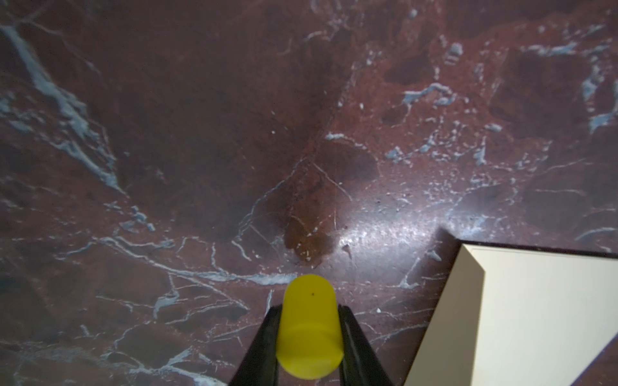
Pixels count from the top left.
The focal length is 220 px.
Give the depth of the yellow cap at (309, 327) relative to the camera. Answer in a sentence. The yellow cap at (309, 327) sits 7.7 centimetres from the camera.
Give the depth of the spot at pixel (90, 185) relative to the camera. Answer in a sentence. The spot at pixel (90, 185) sits 10.5 centimetres from the camera.
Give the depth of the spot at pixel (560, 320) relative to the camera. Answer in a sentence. The spot at pixel (560, 320) sits 12.8 centimetres from the camera.
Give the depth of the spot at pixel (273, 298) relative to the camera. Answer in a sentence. The spot at pixel (273, 298) sits 12.9 centimetres from the camera.
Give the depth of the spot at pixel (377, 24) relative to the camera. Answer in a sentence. The spot at pixel (377, 24) sits 7.8 centimetres from the camera.
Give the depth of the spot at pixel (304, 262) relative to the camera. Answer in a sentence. The spot at pixel (304, 262) sits 11.8 centimetres from the camera.
